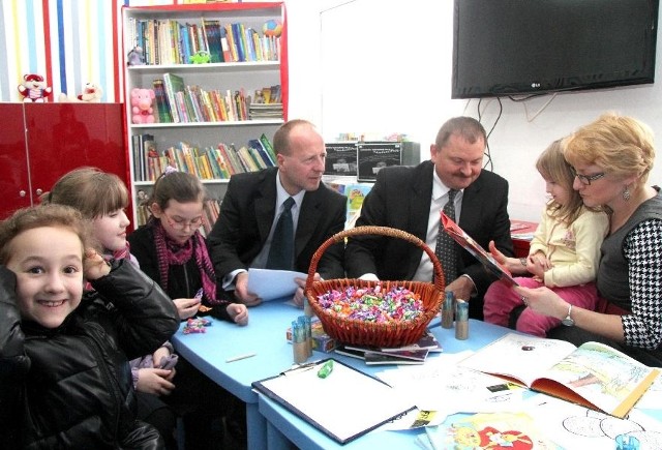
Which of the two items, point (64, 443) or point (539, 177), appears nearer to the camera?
point (64, 443)

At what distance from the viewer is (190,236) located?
204cm

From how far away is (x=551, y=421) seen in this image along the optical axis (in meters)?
1.02

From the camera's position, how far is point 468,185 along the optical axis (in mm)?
2264

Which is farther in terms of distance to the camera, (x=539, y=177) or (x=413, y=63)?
(x=413, y=63)

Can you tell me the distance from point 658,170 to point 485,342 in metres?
1.60

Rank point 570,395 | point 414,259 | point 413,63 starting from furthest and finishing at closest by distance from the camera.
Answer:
point 413,63 → point 414,259 → point 570,395

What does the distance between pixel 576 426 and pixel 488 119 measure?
8.11 ft

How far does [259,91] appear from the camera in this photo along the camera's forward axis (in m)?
4.21

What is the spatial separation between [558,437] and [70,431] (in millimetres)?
1043

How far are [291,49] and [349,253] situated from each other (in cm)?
304

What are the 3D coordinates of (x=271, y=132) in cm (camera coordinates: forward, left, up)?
(437, 49, 76)

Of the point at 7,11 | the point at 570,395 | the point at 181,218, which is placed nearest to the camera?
the point at 570,395

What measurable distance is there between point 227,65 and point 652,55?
289cm

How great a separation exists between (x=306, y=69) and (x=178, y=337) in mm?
3579

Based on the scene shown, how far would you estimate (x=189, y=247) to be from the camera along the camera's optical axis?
6.65ft

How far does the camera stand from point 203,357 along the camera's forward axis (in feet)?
4.54

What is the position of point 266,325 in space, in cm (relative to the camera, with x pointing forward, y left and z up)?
(163, 20, -31)

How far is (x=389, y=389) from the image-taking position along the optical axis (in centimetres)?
116

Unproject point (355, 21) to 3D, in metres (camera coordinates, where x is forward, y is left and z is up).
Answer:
(4.22, -0.19, 1.63)

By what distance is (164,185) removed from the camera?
2.01 metres

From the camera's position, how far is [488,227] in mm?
2283
